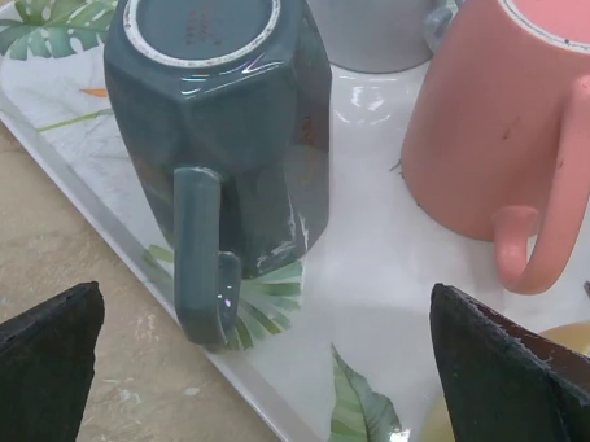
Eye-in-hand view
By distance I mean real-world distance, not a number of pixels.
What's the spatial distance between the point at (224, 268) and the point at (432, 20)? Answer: I'd say 0.160 metres.
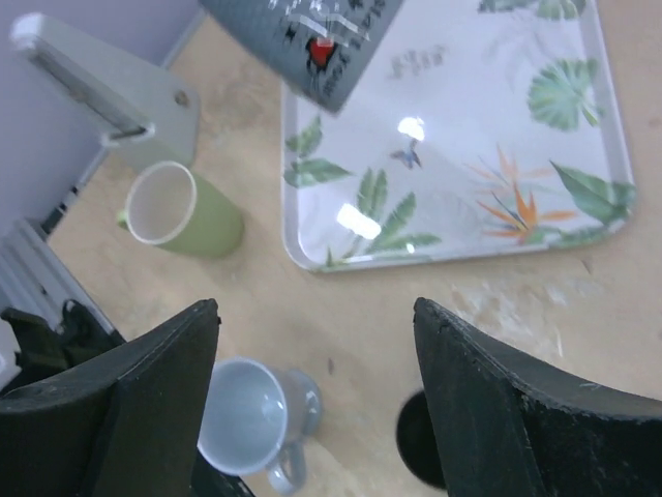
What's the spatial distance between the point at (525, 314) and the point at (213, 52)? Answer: I'd say 0.489 metres.
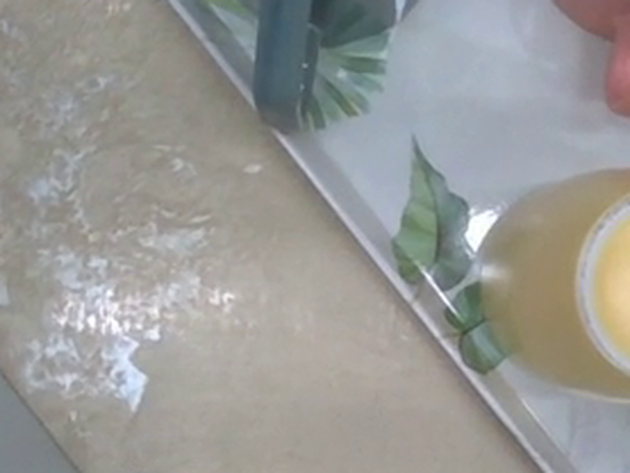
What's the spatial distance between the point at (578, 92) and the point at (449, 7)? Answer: I'd say 0.058 metres.
